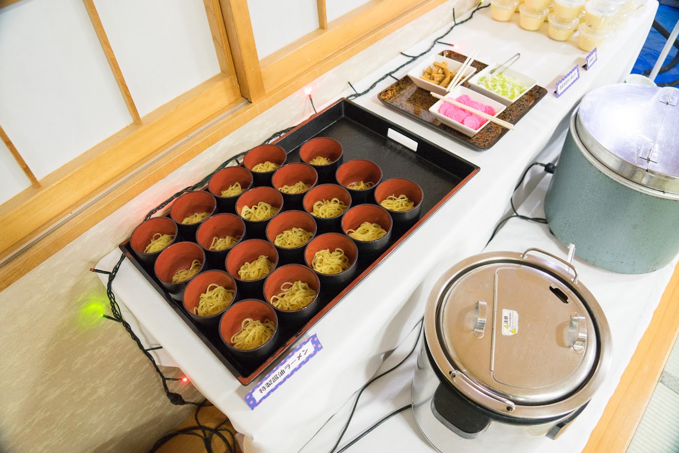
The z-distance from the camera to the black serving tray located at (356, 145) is 1232mm.
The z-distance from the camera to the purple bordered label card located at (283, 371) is 833mm.
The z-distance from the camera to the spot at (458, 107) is 1252mm.
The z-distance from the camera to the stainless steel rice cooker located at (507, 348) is 846mm.
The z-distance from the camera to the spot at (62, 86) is 845mm.
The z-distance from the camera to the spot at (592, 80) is 1409mm.
